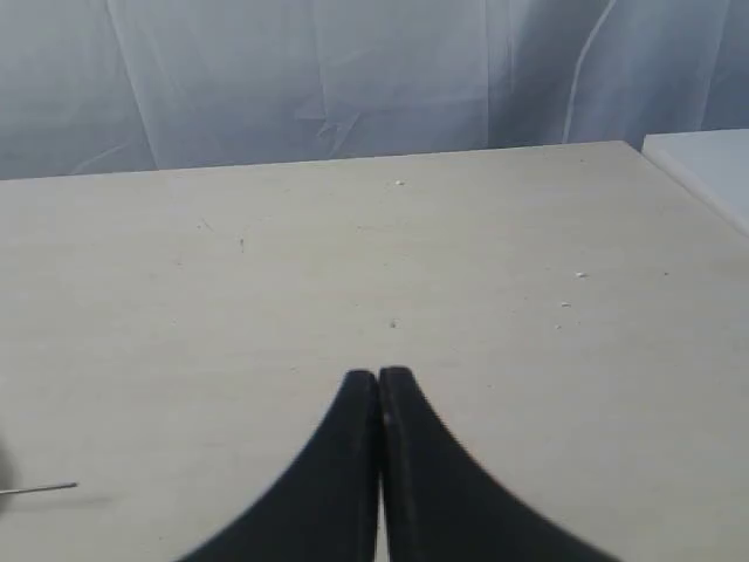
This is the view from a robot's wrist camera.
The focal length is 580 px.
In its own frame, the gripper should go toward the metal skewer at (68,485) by 17 cm left and 16 cm down.
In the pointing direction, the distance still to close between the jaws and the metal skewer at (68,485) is 16 cm.
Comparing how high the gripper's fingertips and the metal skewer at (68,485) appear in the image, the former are higher.
